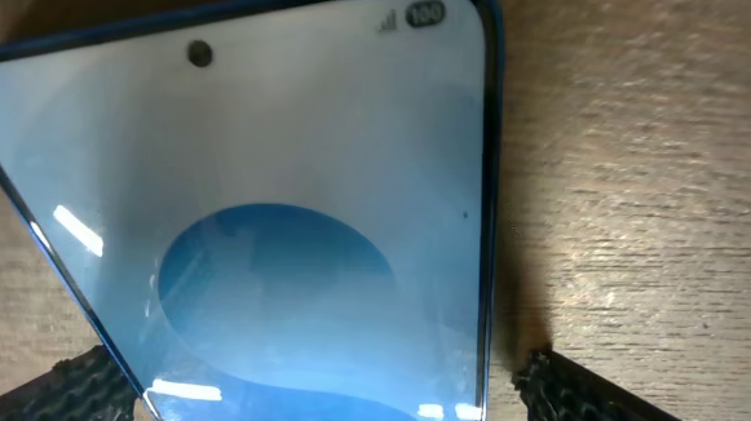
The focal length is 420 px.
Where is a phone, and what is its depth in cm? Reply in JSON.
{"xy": [238, 149], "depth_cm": 6.6}
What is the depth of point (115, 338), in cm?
8.6
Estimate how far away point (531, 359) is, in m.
0.096
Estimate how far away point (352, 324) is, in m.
0.083
